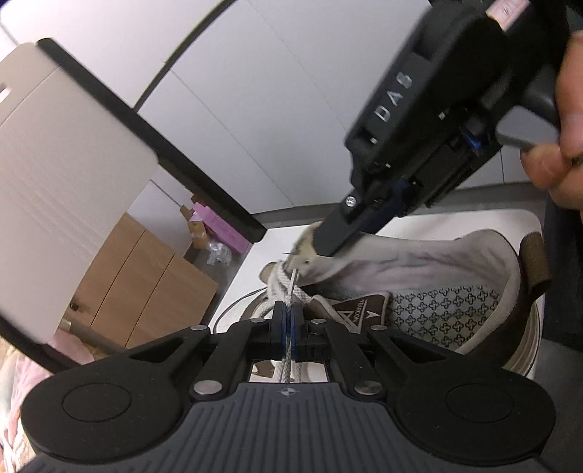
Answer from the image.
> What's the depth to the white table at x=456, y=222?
Estimated at 215 millimeters.
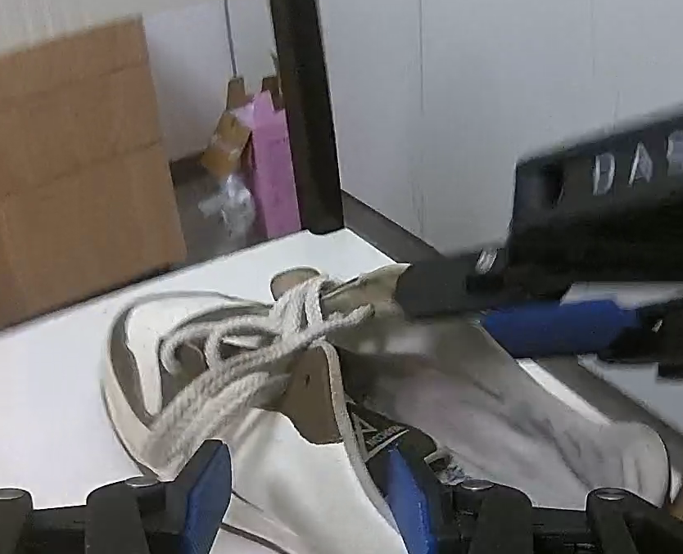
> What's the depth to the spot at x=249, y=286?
Estimated at 405 millimeters.
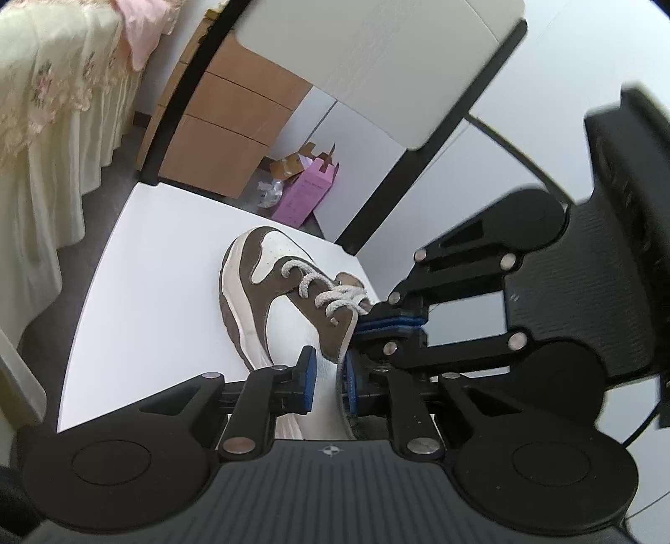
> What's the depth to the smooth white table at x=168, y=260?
Estimated at 260 millimeters.
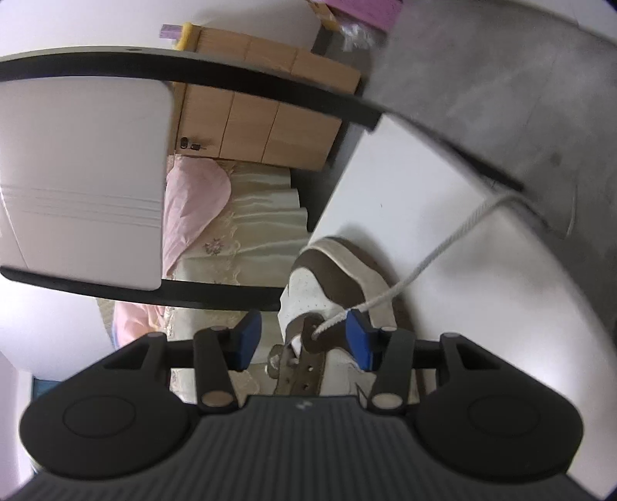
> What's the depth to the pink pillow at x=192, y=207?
Estimated at 839 millimeters.
